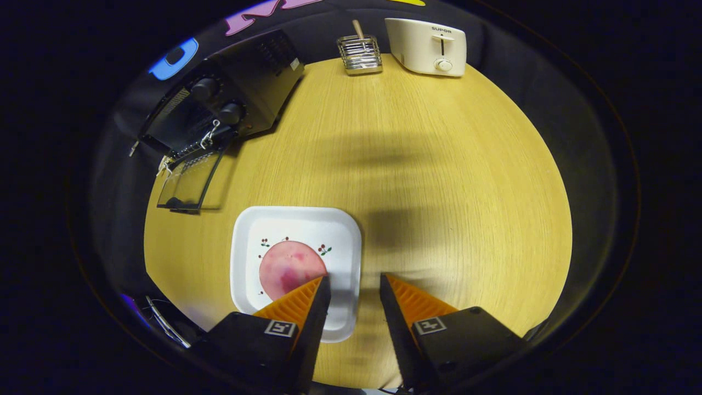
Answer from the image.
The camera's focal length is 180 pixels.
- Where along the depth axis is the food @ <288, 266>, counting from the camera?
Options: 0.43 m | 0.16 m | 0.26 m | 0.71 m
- 0.16 m
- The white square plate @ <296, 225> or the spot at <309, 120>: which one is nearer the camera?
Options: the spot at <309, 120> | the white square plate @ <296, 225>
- the white square plate @ <296, 225>
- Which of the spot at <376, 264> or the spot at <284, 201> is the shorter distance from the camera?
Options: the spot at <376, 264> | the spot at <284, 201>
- the spot at <376, 264>
